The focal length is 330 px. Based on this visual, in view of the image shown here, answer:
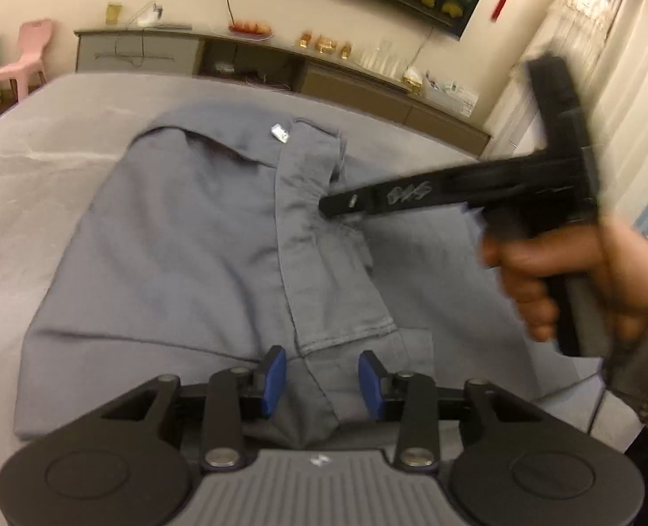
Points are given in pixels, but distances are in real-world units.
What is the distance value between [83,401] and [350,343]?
0.133 m

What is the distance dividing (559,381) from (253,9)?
72.05 inches

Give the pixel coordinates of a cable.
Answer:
(596, 413)

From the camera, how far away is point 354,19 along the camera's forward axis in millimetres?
1394

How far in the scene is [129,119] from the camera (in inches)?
11.71

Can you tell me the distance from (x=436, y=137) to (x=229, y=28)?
1229mm

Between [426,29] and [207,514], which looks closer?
[207,514]

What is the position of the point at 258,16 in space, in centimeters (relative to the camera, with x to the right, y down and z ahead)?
(-32.7, -126.4, 130.6)

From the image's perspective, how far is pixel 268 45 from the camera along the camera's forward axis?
123.6 cm

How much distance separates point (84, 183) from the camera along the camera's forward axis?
206 mm

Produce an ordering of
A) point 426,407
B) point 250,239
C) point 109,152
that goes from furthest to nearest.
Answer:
point 109,152
point 250,239
point 426,407

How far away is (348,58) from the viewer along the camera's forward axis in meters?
1.557

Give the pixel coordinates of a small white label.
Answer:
[279, 132]

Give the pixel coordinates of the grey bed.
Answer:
(32,170)

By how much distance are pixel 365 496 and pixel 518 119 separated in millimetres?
2117

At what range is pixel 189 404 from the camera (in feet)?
0.277

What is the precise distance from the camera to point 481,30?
144.5 centimetres

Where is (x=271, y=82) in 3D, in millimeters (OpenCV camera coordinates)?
(-264, -920, 1472)

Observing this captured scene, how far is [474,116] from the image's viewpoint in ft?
6.091

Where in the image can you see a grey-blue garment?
(196, 249)
